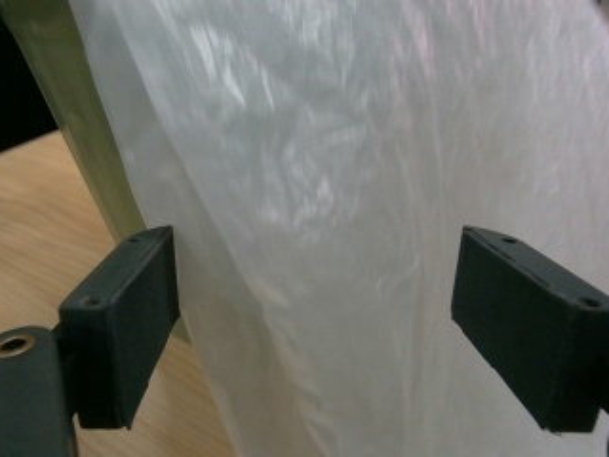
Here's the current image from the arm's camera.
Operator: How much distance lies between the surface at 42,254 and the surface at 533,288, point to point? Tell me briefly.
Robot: Somewhere around 332 millimeters.
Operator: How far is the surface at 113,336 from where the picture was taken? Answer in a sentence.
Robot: Its depth is about 66 millimeters.
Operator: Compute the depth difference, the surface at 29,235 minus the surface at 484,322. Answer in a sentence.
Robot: The surface at 29,235 is 232 millimeters farther back.
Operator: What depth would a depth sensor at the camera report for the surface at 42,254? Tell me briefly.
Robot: About 304 millimeters from the camera.
